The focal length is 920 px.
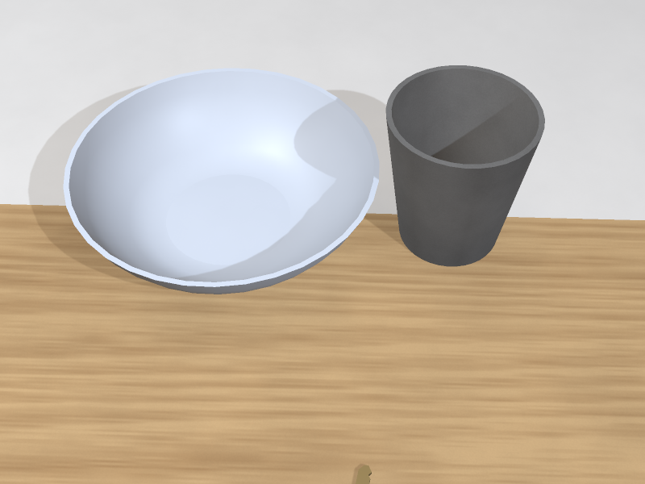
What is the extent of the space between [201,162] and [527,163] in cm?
20.6

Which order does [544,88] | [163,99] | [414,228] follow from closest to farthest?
[414,228]
[163,99]
[544,88]

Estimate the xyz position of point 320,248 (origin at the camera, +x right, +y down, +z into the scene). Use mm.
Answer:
(-1, 3, 506)

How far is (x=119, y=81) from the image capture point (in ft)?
2.089

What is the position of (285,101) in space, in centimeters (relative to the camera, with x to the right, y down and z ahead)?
(-2.3, -8.6, 56.6)

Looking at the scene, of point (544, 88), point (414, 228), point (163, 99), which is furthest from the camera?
point (544, 88)

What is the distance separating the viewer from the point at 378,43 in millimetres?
665

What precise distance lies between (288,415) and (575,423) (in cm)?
14.1

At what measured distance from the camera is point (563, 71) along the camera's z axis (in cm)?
64.3

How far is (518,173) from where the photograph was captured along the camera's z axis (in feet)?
1.532

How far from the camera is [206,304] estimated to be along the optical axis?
50.4 cm

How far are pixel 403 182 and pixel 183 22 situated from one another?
0.278m

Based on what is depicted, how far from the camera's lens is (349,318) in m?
0.497

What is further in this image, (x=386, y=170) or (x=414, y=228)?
(x=386, y=170)

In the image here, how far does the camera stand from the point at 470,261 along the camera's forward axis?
521 mm

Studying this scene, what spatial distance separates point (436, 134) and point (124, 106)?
185 millimetres

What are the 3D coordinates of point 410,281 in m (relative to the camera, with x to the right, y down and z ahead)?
(0.049, 0.022, 0.514)

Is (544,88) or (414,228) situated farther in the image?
(544,88)

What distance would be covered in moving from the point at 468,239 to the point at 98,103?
0.902ft

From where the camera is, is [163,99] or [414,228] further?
[163,99]

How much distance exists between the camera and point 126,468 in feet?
1.437

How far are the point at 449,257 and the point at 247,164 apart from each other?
0.464 feet

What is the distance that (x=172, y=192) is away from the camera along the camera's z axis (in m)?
0.555
